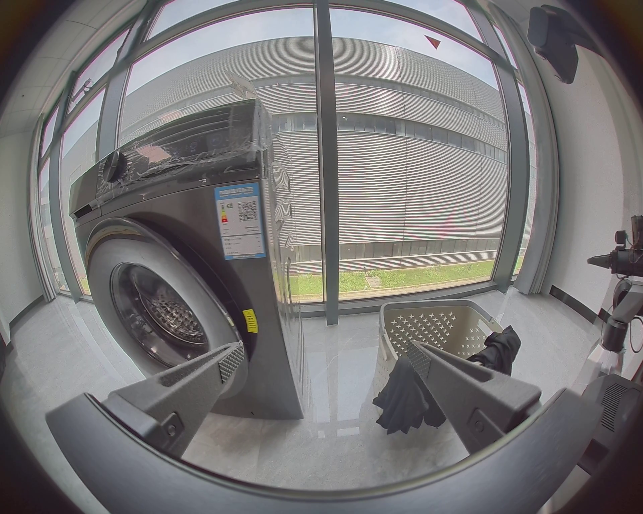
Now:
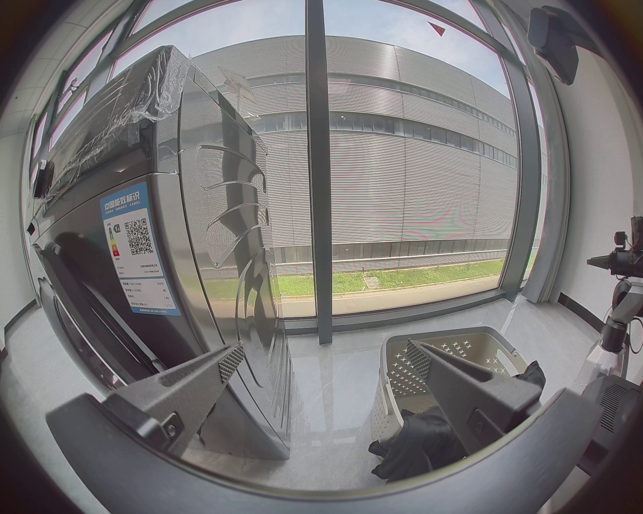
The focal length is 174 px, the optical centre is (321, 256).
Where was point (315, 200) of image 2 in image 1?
[325, 200]
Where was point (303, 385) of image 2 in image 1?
[314, 358]
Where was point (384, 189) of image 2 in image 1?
[382, 190]
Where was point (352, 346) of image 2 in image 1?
[356, 327]
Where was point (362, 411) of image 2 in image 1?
[366, 378]
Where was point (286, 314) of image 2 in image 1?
[296, 299]
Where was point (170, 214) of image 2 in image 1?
[266, 200]
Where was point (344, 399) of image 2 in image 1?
[350, 368]
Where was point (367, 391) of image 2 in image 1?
[369, 362]
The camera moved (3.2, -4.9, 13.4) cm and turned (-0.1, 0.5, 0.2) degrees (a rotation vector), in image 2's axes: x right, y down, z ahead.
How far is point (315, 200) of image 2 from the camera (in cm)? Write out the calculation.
Same point in image 1: (325, 200)
Lens distortion: small
Corrected for the turn = (325, 200) rotated by (0.1, -0.5, -0.2) degrees = (323, 200)
Disparity in x = 323 - 315 = 8 px, too small to triangulate
Estimated depth ~ 59.4 cm
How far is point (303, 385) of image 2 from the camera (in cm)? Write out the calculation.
Same point in image 1: (314, 358)
Lens distortion: too large to triangulate
Estimated depth ~ 59.9 cm
